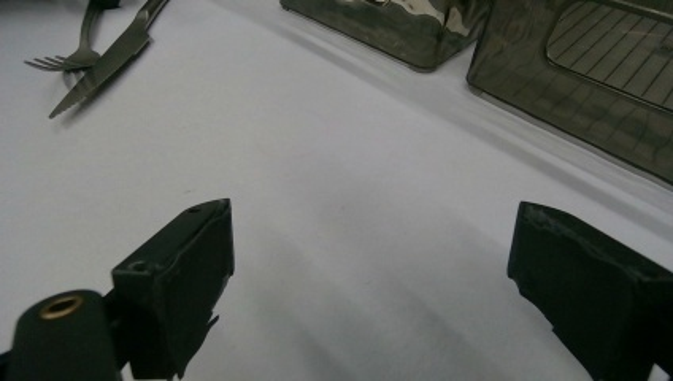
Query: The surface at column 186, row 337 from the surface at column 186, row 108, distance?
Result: 16.4 centimeters.
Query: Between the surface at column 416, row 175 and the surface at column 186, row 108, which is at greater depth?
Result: The surface at column 186, row 108.
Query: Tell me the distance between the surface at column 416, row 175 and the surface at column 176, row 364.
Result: 12.7 centimeters.
